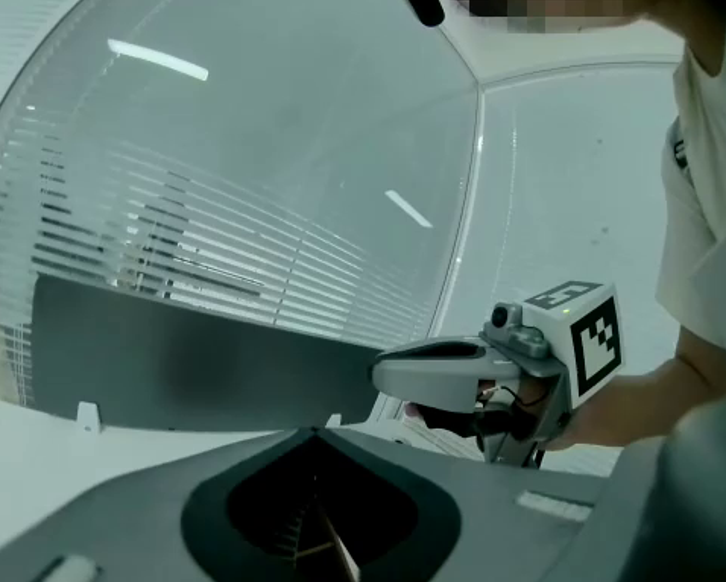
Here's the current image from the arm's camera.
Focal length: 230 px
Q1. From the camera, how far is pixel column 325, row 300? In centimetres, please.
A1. 51.1 centimetres.

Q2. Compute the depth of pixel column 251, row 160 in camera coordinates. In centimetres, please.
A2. 36.4 centimetres.

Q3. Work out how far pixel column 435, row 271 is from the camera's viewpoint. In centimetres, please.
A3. 81.0 centimetres.

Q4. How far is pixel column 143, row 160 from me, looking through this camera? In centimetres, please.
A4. 23.9 centimetres.

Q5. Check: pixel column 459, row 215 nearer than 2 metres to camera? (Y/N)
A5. Y.

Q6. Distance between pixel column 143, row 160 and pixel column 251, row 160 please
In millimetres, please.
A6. 186 millimetres.

